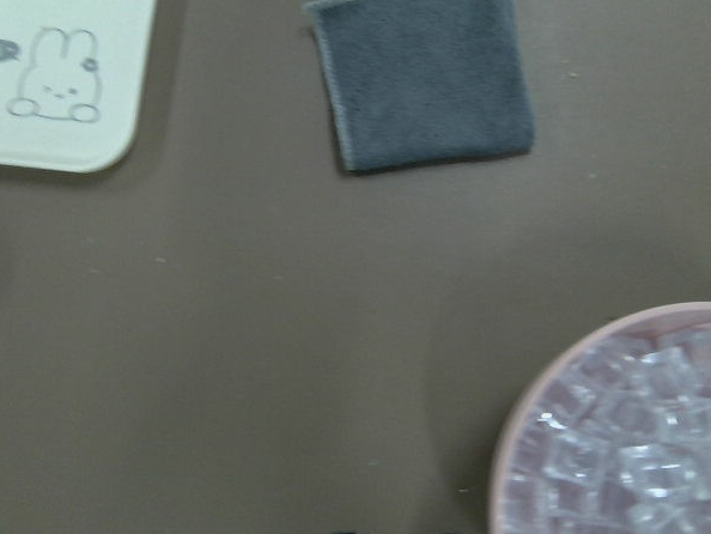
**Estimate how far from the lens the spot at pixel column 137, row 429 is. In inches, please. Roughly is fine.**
around 13 in

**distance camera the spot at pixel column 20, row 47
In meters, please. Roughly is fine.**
around 0.37 m

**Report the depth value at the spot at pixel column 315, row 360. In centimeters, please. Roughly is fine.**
around 34 cm

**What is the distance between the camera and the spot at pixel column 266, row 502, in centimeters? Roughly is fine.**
around 33 cm

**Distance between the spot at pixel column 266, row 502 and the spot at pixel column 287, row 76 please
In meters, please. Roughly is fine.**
around 0.27 m

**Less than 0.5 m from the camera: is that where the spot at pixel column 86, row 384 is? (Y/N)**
Y

